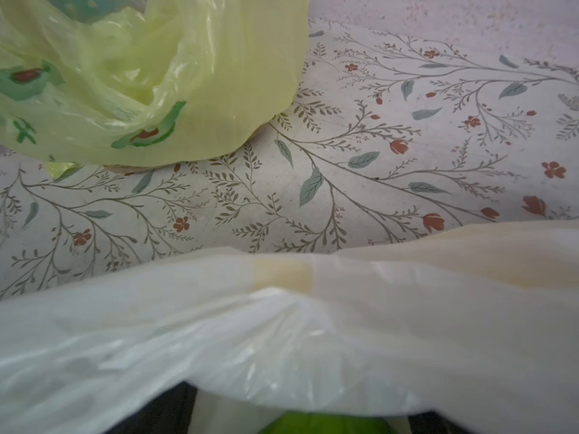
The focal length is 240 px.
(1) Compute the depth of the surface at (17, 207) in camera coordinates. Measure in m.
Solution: Approximately 0.250m.
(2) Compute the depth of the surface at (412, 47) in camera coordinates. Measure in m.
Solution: Approximately 0.285m.
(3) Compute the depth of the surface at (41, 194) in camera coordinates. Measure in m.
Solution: Approximately 0.254m.
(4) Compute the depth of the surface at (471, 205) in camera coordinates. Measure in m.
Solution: Approximately 0.181m.
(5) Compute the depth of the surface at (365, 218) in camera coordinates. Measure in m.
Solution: Approximately 0.189m.
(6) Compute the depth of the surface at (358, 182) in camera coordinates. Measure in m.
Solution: Approximately 0.206m.
